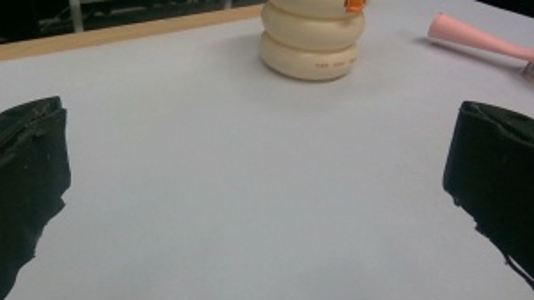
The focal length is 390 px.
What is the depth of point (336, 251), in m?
0.218
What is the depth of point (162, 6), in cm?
225.5
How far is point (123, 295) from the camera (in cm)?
19.1
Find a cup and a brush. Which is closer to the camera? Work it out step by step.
Cup: pixel (318, 20), depth ≈ 35.0 cm
Brush: pixel (527, 55), depth ≈ 40.5 cm
Depths: 35.0 < 40.5
Closer to the camera: cup
